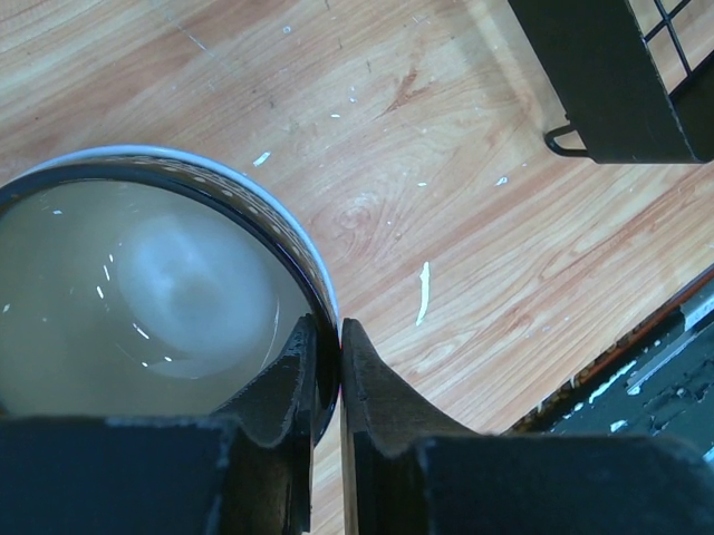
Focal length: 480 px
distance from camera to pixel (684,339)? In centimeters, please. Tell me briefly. In camera coordinates, pixel (684,339) has a depth of 33.9 centimeters.
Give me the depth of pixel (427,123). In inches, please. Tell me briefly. From where the picture was taken, pixel (427,123) is about 9.1 inches away.
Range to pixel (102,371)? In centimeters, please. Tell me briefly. Looking through the camera, pixel (102,371) is about 15.4 centimeters away.
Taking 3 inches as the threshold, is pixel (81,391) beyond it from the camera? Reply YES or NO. YES
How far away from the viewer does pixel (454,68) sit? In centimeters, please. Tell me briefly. The distance from the camera to pixel (454,68) is 23.1 centimeters.
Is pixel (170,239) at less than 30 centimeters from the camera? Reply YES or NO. YES
